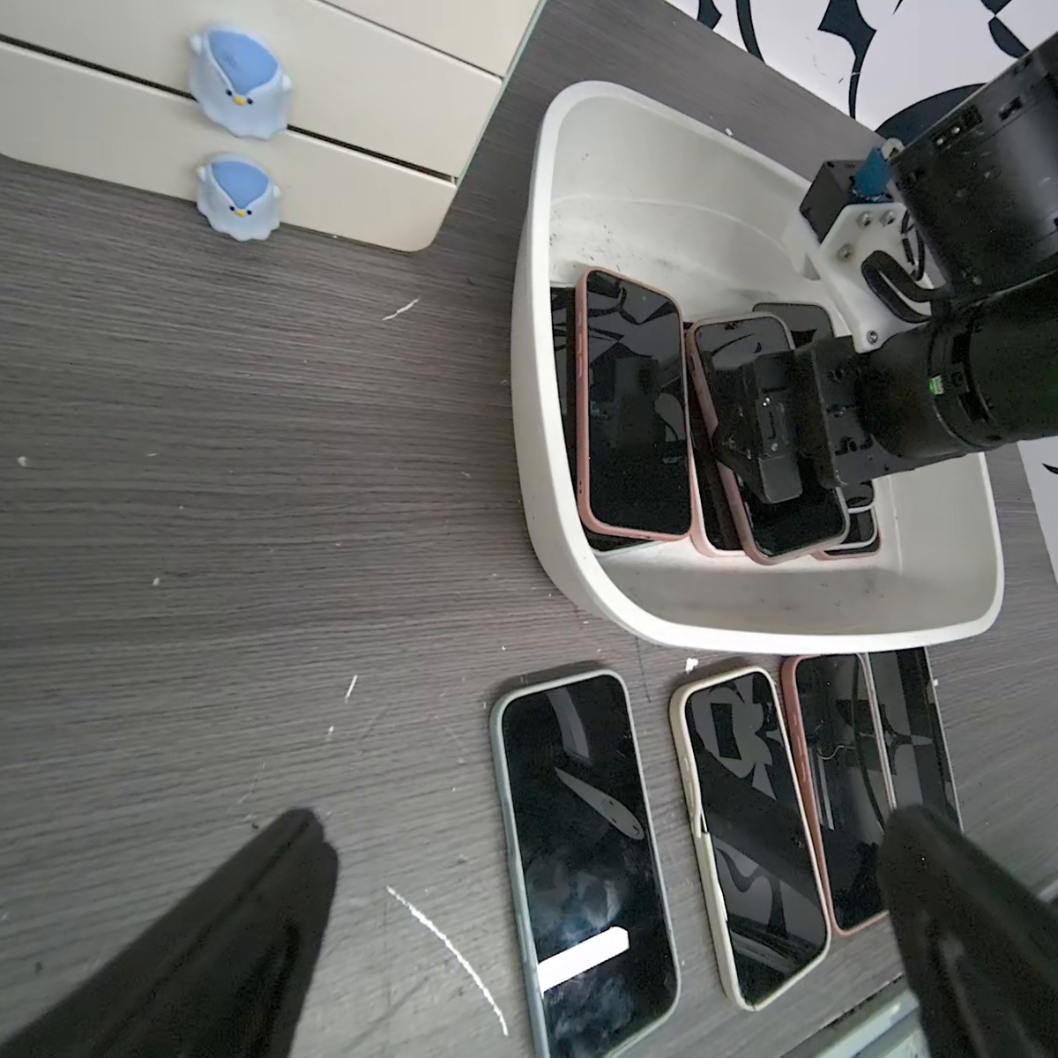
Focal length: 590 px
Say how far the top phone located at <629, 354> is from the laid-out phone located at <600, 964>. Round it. About 0.29 m
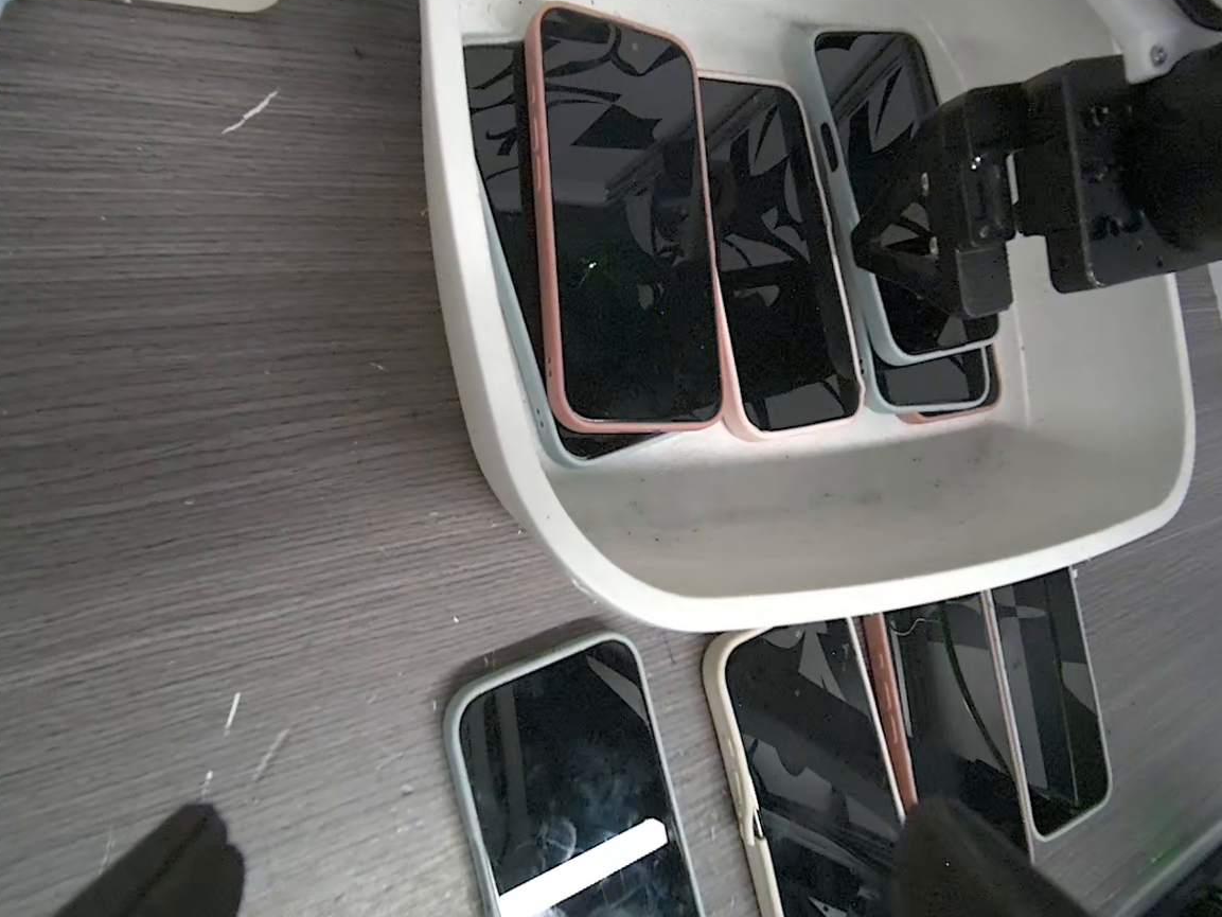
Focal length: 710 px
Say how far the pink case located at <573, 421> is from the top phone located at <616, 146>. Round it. About 0.10 m
